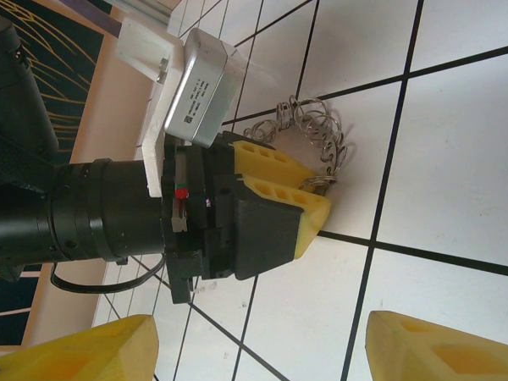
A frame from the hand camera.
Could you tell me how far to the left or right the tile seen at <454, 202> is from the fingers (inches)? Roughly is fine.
Right by 4 in

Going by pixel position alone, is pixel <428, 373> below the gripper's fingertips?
Yes

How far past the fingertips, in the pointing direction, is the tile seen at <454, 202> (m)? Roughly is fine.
0.07 m

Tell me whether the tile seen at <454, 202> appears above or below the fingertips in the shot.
Above

